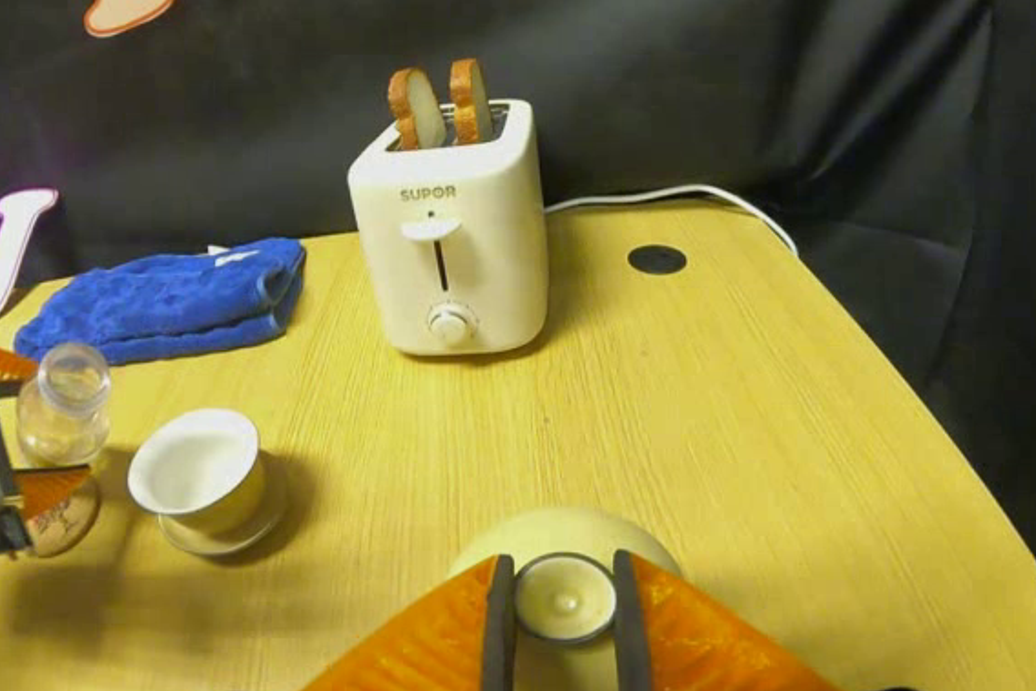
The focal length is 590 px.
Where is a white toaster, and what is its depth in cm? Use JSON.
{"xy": [445, 199], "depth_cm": 36.6}
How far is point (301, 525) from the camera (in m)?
0.316
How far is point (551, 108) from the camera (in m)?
0.577
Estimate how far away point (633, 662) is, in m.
0.092
